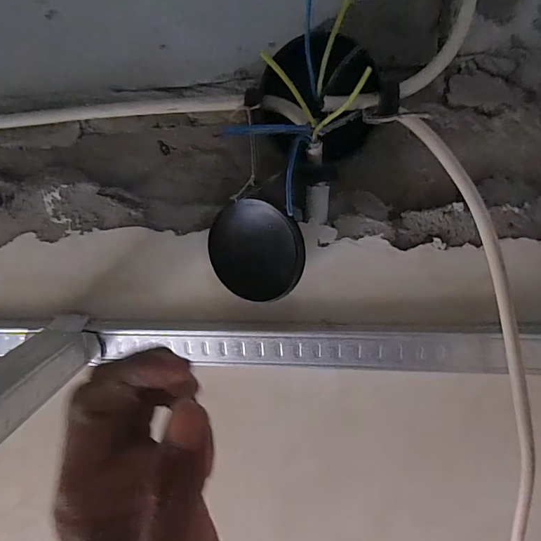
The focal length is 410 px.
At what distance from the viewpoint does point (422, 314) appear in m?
0.318

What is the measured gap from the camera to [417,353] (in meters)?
0.320

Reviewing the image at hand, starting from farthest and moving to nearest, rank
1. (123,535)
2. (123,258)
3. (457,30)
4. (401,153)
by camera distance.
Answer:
(123,258) → (401,153) → (457,30) → (123,535)

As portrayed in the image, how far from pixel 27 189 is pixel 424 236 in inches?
13.10

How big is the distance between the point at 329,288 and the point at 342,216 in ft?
0.192

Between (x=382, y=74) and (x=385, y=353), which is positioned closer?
(x=382, y=74)

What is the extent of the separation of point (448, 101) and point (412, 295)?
0.479ft

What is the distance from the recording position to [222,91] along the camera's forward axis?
0.317 meters

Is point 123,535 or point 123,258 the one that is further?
point 123,258

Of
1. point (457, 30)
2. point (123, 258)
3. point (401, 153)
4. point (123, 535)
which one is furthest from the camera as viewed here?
point (123, 258)

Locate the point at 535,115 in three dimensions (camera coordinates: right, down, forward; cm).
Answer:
(19.0, -11.1, 29.7)

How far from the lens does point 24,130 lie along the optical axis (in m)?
0.343

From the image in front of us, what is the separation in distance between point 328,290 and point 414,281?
0.218 feet

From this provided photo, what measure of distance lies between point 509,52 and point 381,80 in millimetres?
96

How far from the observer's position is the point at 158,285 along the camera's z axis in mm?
348

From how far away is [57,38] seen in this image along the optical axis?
32.8cm

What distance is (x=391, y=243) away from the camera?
1.036ft

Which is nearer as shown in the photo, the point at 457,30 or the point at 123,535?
the point at 123,535

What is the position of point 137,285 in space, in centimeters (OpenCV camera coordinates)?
(-11.5, 1.3, 35.0)

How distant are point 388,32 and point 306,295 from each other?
0.200m

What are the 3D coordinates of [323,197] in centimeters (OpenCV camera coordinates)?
(4.1, -5.7, 31.9)

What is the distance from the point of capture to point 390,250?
0.317 metres

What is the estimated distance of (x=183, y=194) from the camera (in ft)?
1.099
